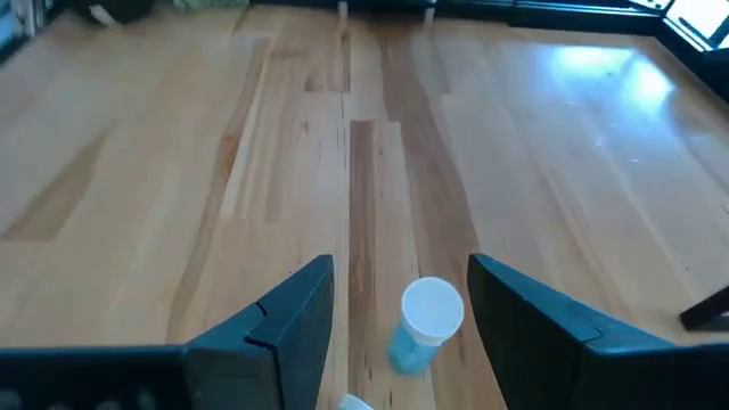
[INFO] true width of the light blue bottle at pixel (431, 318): 2.1 cm
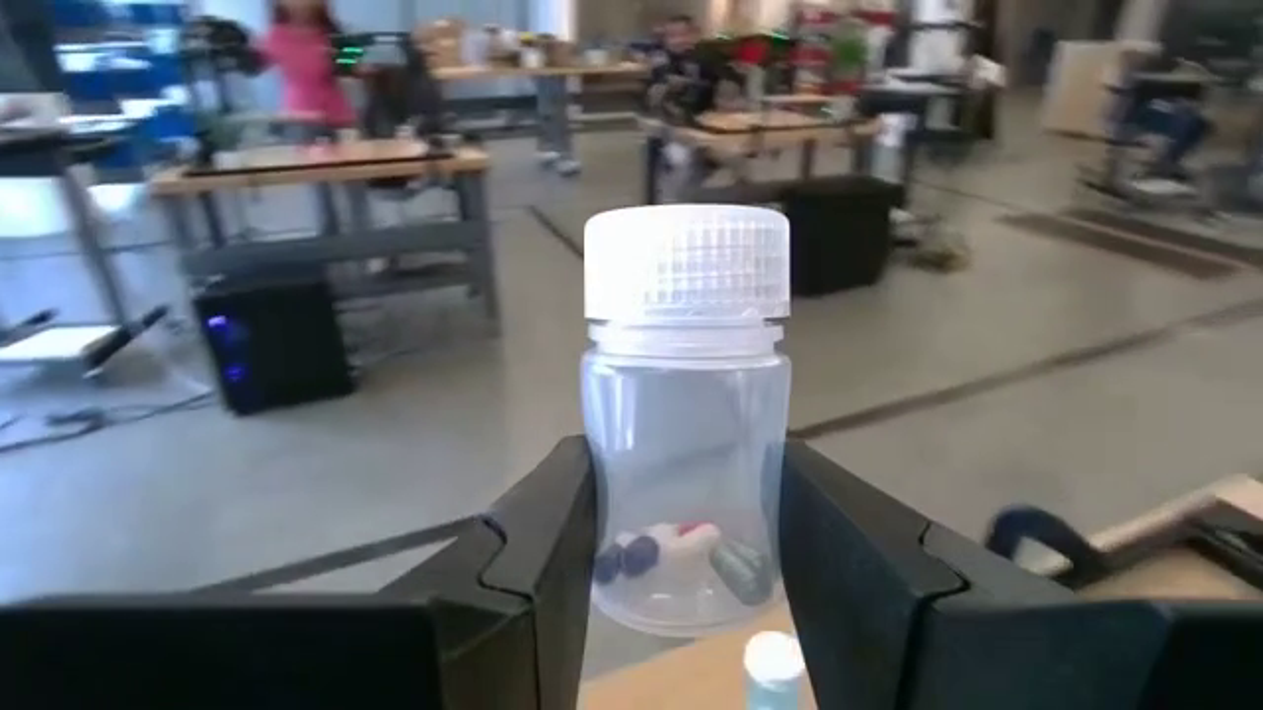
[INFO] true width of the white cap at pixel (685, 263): 1.6 cm
